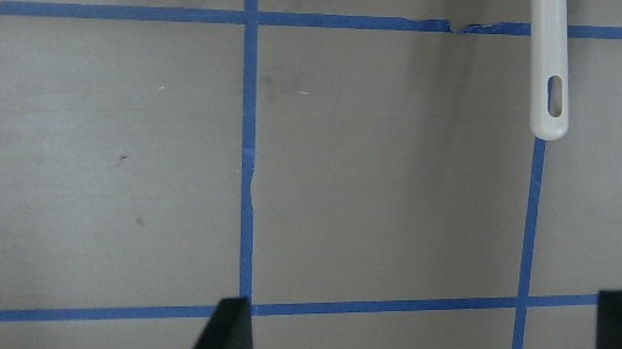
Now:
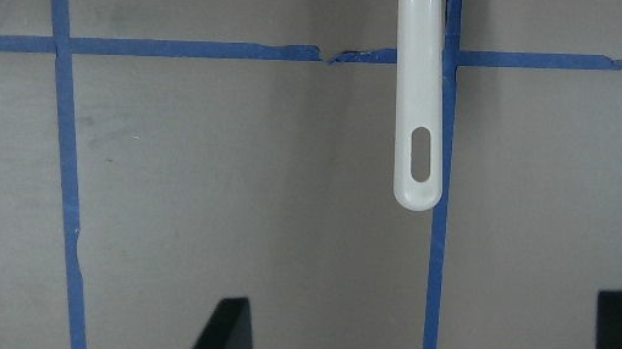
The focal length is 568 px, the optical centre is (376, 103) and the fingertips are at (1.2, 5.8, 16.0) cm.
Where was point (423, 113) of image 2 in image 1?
[556, 65]
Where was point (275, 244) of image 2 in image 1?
[407, 182]
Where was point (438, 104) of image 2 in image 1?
[565, 59]
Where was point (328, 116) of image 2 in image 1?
[454, 77]
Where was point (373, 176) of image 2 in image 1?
[488, 125]
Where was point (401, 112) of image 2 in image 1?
[538, 65]
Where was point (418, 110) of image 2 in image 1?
[552, 63]
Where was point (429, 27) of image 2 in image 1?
[557, 0]
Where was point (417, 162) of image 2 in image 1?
[552, 102]
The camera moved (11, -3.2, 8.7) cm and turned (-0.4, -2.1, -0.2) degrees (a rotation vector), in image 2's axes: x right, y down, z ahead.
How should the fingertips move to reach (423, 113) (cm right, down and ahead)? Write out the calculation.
Match in image 1: (556, 65)
Lens distortion: small
Corrected for the turn = (556, 65) rotated by (0.4, 2.1, 0.2) degrees = (579, 61)
Parallax in x = 579 - 423 = 156 px
Pixels from centre = 579 - 376 = 203 px
Depth = (focal length * move right - pixels from centre * move ahead) / parallax = (568 * 11 - 203 * 8.7) / 156 = (6248 - 1766.1) / 156 = 4481.9 / 156 = 28.7 cm
Right of the camera = (x - centre x) * depth / focal length = (423 - 376) * 28.7 / 568 = 2.4 cm
Down from the camera = (y - centre y) * depth / focal length = (113 - 103) * 28.7 / 568 = 0.5 cm
From the fingertips = (right, down, depth) - fingertips = (2.4, 0.5, 28.7) - (1.2, 5.8, 16.0) = (1.2, -5.3, 12.7) cm
Would the fingertips close on that exact spot? no
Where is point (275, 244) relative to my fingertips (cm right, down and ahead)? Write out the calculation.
Match in image 1: (407, 182)
Lens distortion: small
Corrected for the turn = (407, 182) rotated by (0.4, 2.1, 0.2) degrees = (428, 178)
Parallax in x = 428 - 275 = 153 px
Pixels from centre = 428 - 376 = 52 px
Depth = (focal length * move right - pixels from centre * move ahead) / parallax = (568 * 11 - 52 * 8.7) / 153 = (6248 - 452.4) / 153 = 5795.6 / 153 = 37.9 cm
Right of the camera = (x - centre x) * depth / focal length = (275 - 376) * 37.9 / 568 = -6.7 cm
Down from the camera = (y - centre y) * depth / focal length = (244 - 103) * 37.9 / 568 = 9.4 cm
From the fingertips = (right, down, depth) - fingertips = (-6.7, 9.4, 37.9) - (1.2, 5.8, 16.0) = (-7.9, 3.6, 21.9) cm
Would the fingertips close on that exact spot? no
